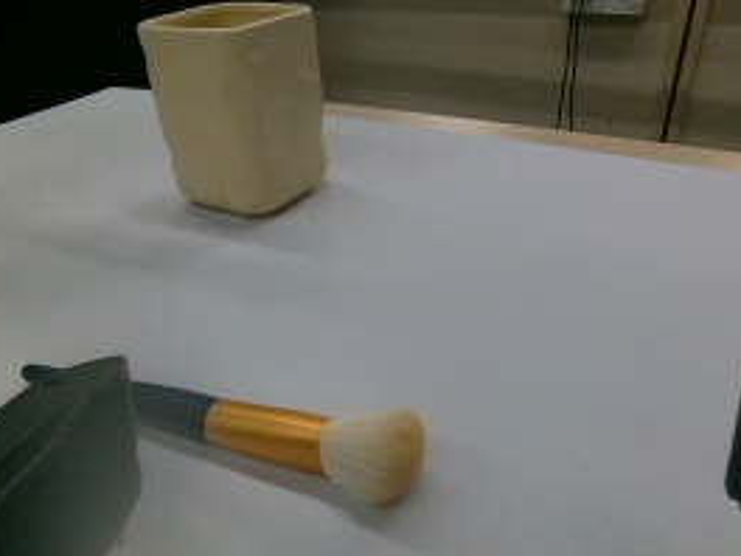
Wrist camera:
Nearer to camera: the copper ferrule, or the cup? The copper ferrule
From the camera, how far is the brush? 185 mm
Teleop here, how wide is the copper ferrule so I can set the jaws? 18 mm
